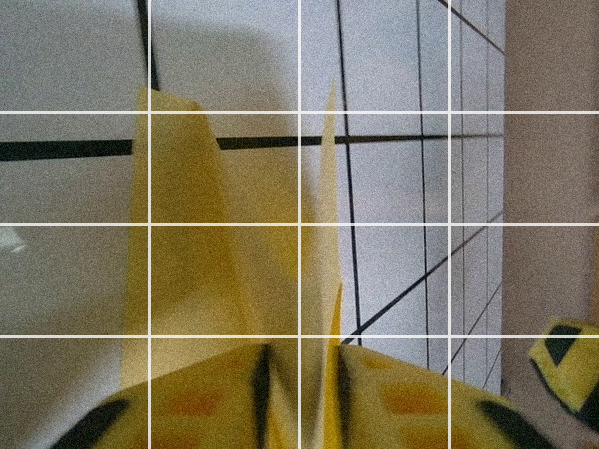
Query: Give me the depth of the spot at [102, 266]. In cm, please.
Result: 9.2 cm
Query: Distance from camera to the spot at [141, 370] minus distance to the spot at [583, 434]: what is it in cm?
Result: -46.0 cm
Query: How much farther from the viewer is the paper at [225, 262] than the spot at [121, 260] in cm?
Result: 2.8 cm
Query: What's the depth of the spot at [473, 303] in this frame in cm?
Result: 39.2 cm
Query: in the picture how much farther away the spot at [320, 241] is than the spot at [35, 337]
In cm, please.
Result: 8.3 cm
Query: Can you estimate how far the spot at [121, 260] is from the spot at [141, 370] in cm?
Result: 3.1 cm
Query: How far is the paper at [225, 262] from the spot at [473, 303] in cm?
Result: 35.0 cm
